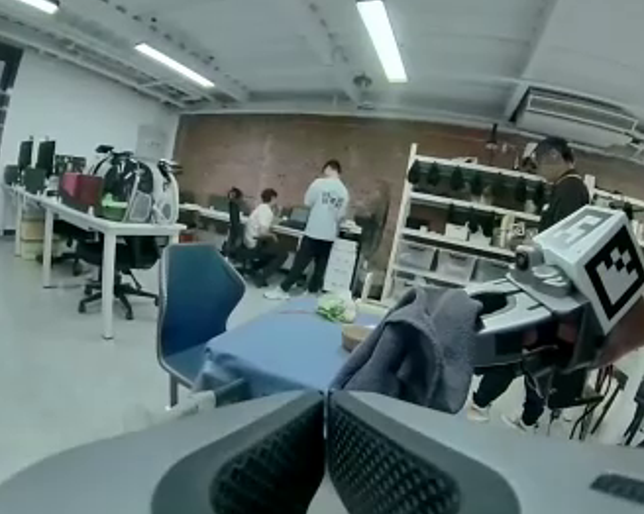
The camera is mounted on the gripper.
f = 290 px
Which lies at the greater depth: the spot at pixel <130, 265> or the spot at pixel <150, 136>?
Answer: The spot at pixel <150, 136> is farther.
For the spot at pixel <542, 205> and the spot at pixel <138, 316>, how much farther from the camera is the first? Round it.
Answer: The spot at pixel <542, 205> is 0.7 meters farther back.
Camera distance of the spot at pixel <57, 322>? Round it.
Answer: About 1.7 meters from the camera.
Of the spot at pixel <340, 320> and the spot at pixel <560, 110>, which one is farther from the camera?
Answer: Probably the spot at pixel <560, 110>.
